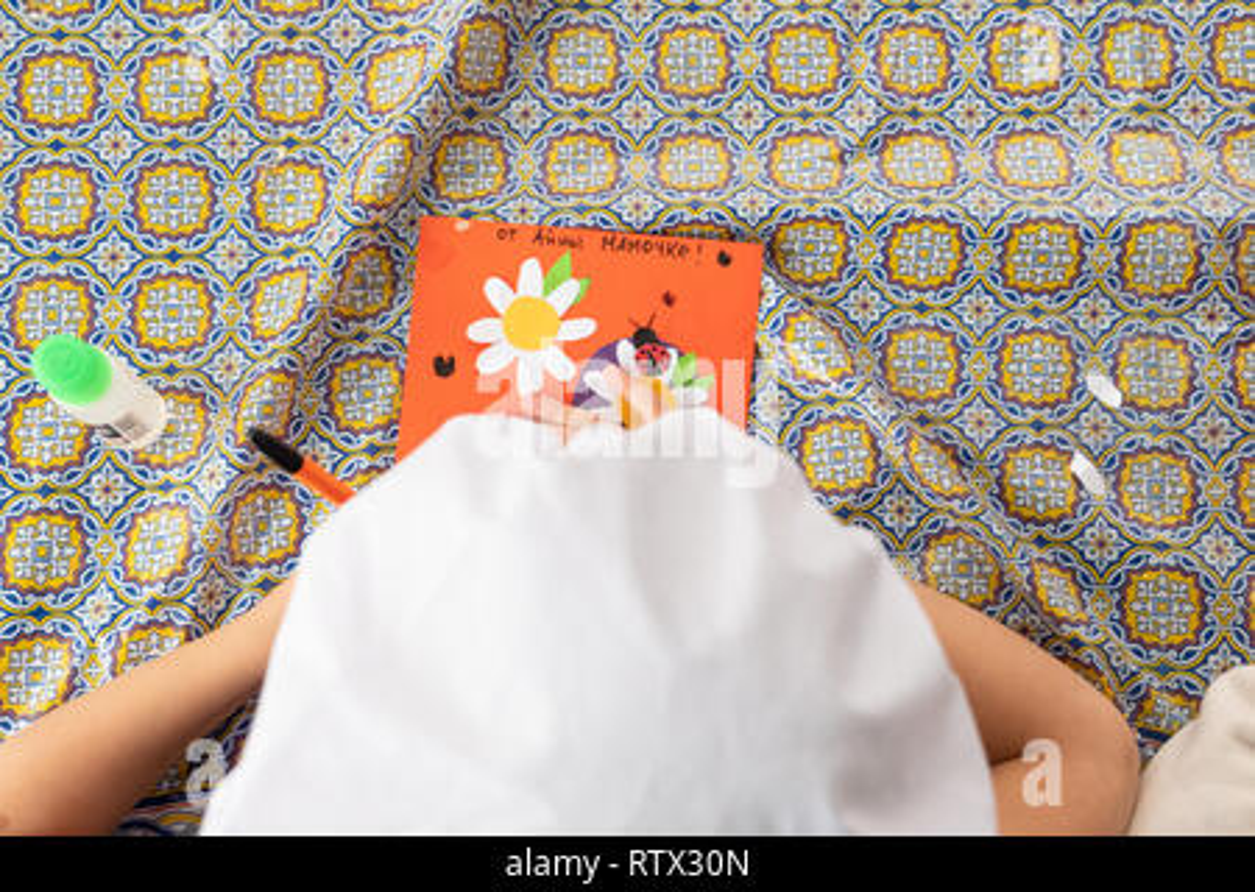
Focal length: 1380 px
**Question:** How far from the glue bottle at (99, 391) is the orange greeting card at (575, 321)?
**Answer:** Estimated: 20.7 cm.

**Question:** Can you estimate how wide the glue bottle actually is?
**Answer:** Probably around 2.9 cm.

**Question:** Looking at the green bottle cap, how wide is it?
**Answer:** About 3.3 cm.

